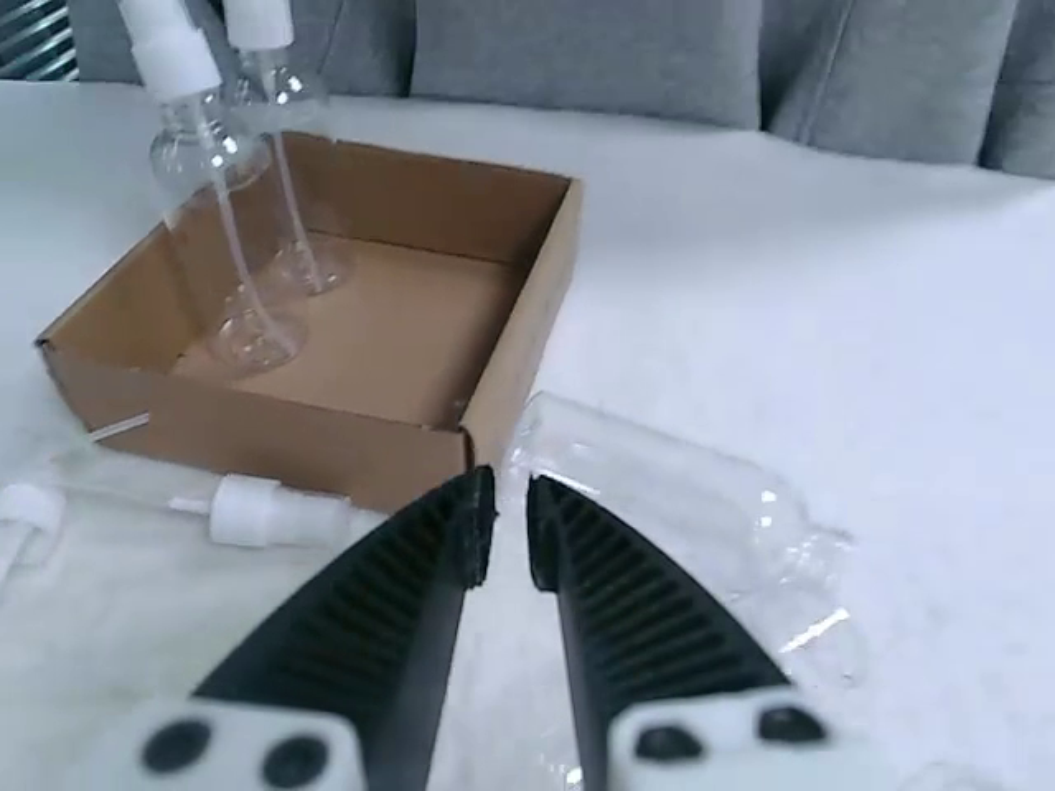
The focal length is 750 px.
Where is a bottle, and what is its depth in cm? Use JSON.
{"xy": [215, 173], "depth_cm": 26.9}
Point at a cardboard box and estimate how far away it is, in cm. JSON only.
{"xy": [404, 391], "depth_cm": 31.0}
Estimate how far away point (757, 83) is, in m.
0.45
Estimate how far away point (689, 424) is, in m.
0.30
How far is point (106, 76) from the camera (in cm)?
51.2
